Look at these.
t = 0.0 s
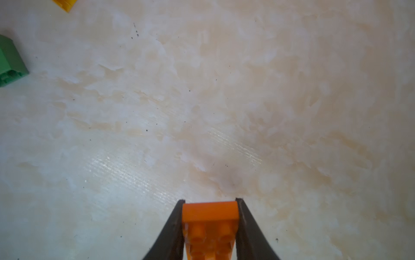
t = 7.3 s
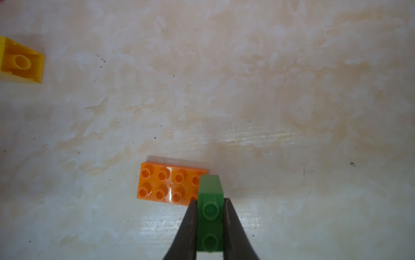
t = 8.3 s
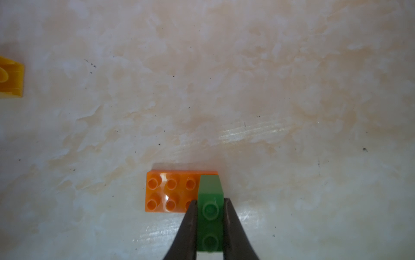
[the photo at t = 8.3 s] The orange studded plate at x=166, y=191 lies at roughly 12.8cm from the camera.
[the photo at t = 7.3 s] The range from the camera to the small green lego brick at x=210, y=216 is 7.6cm.
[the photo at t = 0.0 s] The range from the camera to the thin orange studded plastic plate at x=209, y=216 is 6.5cm.
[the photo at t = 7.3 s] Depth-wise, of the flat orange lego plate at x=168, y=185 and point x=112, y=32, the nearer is the flat orange lego plate at x=168, y=185.
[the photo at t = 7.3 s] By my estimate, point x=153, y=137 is 15.4cm from the camera.
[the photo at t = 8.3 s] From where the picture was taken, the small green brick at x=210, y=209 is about 8.0cm away.
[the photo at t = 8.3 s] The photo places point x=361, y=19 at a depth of 15.2cm.
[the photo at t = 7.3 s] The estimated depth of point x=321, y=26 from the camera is 15.6cm.
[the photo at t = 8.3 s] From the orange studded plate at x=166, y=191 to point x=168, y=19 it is 16.0cm.
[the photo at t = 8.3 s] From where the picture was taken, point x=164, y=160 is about 14.0cm away.
